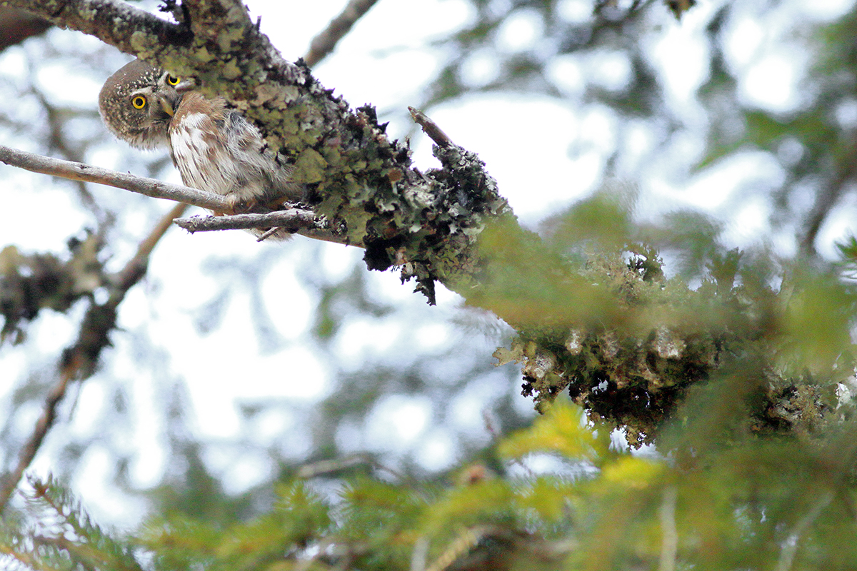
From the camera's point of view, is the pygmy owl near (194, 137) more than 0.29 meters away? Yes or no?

Yes

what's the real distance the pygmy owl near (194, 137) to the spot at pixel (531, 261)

0.352 meters or so.

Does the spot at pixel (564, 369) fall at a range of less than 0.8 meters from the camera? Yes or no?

Yes

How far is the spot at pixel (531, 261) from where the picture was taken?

Looks like 0.373 meters.

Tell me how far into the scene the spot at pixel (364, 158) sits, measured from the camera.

Depth: 0.445 meters.

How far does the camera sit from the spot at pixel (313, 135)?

Depth: 0.429 meters.

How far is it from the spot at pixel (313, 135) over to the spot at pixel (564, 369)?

Approximately 0.174 meters.

